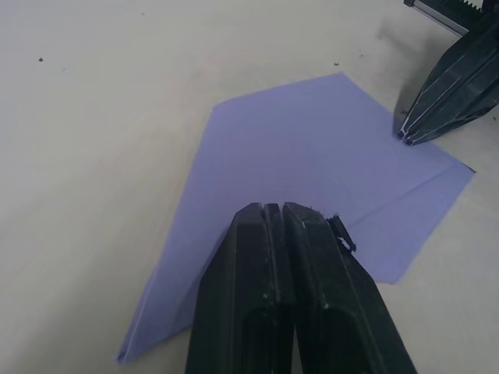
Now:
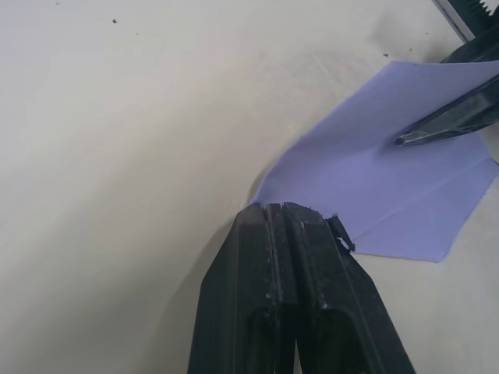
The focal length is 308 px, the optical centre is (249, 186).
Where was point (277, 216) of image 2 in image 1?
on the gripper
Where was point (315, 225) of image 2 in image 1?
on the gripper
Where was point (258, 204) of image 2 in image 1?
on the gripper
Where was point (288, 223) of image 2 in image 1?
on the gripper
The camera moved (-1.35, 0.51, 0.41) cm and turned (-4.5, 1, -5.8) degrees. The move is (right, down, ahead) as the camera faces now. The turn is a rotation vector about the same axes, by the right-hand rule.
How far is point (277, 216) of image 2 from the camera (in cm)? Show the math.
Same point in image 1: it moves with the camera, so can't triangulate
Depth by eye: about 8.0 cm
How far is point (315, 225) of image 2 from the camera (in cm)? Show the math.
Same point in image 1: it moves with the camera, so can't triangulate
Depth by eye: about 7.3 cm
